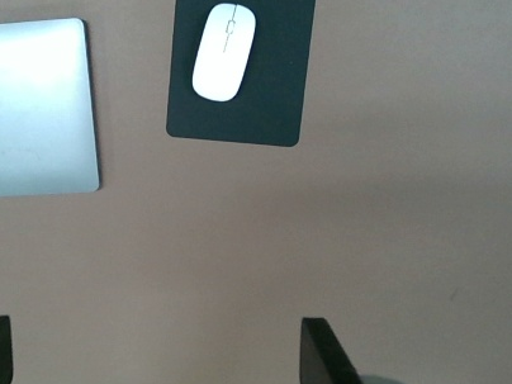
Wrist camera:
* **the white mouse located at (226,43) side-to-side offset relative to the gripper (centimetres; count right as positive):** 6
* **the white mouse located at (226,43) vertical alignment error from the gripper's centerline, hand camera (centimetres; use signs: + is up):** 16
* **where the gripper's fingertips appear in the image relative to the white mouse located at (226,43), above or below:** below
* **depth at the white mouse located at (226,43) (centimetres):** 57
